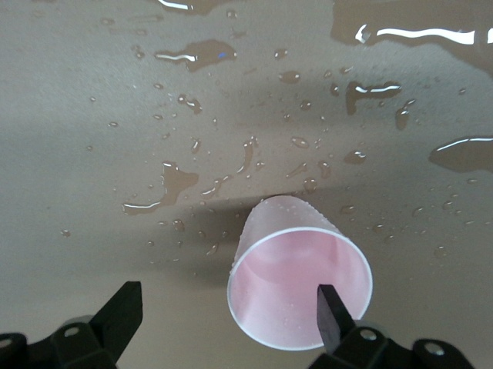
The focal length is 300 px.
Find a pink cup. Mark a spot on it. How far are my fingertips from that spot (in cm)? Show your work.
Where the fingertips would meet: at (230, 300), depth ≈ 16.4 cm
Pink cup: at (298, 278), depth ≈ 21.6 cm
Ahead = object depth - fingertip depth = 21.6 - 16.4 = 5.2 cm
Right of the fingertips ≈ 4.6 cm
Down from the fingertips ≈ 0.4 cm
Straight-line distance = √(ahead² + right² + down²) = √(5.2² + 4.6² + 0.4²) = 7.0 cm
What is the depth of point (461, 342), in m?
0.28
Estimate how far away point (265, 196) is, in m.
0.23
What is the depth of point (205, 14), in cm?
19.3
